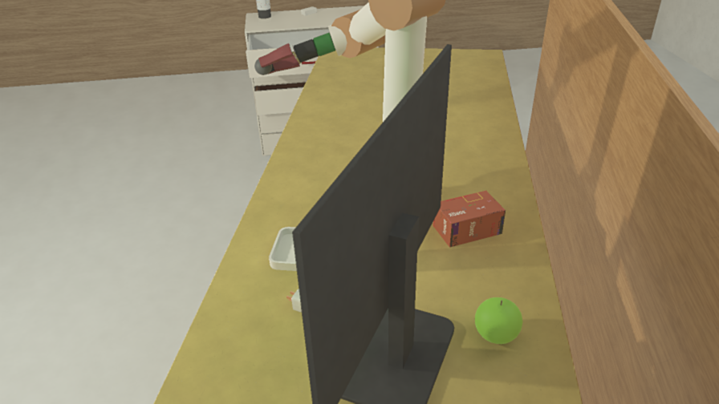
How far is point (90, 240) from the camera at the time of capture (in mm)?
2379

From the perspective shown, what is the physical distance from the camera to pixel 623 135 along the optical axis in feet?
3.850

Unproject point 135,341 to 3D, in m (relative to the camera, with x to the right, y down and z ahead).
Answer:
(-0.748, 0.467, 1.924)

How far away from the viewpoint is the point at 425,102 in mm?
824

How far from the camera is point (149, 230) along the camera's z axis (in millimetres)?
2422

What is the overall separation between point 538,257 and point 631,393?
0.297 meters

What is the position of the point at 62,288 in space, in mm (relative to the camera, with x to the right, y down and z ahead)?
(-1104, 323, 2143)

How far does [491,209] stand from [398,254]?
455mm

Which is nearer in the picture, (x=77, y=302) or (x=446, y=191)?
(x=446, y=191)

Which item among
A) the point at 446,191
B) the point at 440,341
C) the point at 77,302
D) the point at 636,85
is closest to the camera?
the point at 440,341

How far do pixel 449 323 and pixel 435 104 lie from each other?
1.269 feet

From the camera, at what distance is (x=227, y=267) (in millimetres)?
1161

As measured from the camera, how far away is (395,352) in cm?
91.5

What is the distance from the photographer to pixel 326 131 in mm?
1618

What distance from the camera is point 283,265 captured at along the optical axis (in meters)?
1.142

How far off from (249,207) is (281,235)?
0.486 feet

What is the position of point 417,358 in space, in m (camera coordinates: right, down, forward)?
(0.096, 0.258, 0.949)

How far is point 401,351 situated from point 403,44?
54.8 centimetres

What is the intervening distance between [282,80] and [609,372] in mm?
1951

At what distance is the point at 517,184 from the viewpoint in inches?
54.22

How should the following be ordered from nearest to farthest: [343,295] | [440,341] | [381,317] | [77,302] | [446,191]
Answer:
[343,295], [381,317], [440,341], [446,191], [77,302]

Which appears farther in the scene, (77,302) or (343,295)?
(77,302)

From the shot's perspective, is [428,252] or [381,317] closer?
[381,317]
